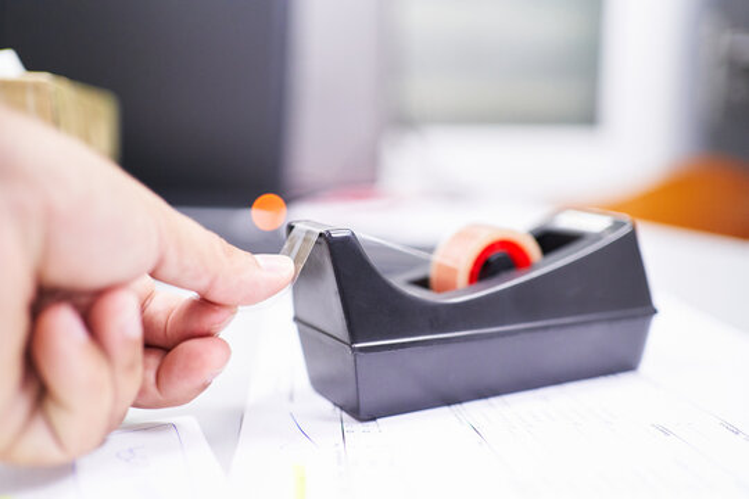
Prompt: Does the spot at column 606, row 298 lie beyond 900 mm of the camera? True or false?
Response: False.

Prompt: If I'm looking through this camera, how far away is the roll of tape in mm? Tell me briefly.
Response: Approximately 411 mm.

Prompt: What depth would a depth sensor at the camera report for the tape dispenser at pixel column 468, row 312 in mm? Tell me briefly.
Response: 383 mm, roughly.

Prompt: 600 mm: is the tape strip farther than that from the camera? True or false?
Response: False.

